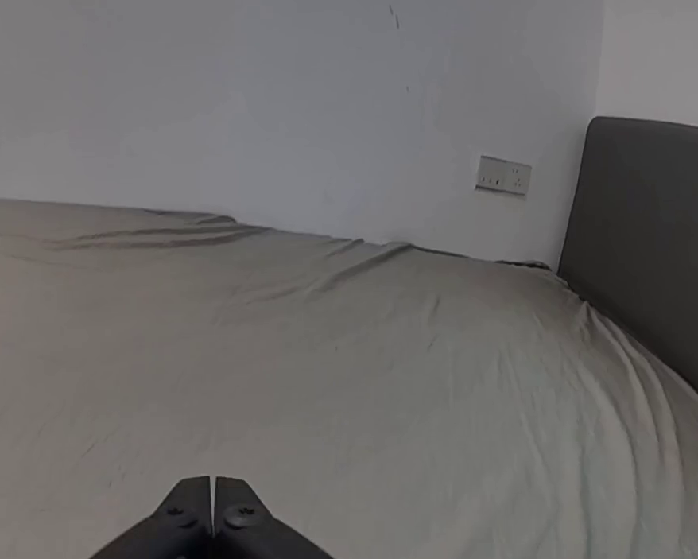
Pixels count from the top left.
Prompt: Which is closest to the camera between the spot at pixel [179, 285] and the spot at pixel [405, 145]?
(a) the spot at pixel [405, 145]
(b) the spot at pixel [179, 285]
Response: (b) the spot at pixel [179, 285]

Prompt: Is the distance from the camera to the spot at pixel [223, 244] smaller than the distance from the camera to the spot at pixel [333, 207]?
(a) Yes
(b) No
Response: (a) Yes

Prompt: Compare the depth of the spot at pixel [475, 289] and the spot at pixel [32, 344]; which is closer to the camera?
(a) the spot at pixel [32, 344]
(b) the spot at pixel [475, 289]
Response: (a) the spot at pixel [32, 344]

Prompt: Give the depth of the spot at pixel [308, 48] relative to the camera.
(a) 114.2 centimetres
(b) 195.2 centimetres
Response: (a) 114.2 centimetres

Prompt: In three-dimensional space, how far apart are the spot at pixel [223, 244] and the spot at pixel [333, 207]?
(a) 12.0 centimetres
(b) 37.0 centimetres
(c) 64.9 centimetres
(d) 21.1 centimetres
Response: (b) 37.0 centimetres

